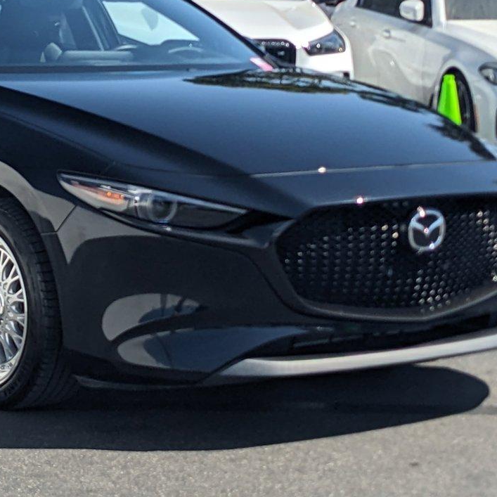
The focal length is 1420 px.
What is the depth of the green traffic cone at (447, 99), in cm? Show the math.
Opposite edges: (450, 73), (456, 124)
Physical span ~ 36.9 cm
Span in the image = sqrt((456 - 450)**2 + (124 - 73)**2) = 51 px
Distance = focal length * physical span / span in the image = 1420 * 36.9 / 51 = 1027.4 cm
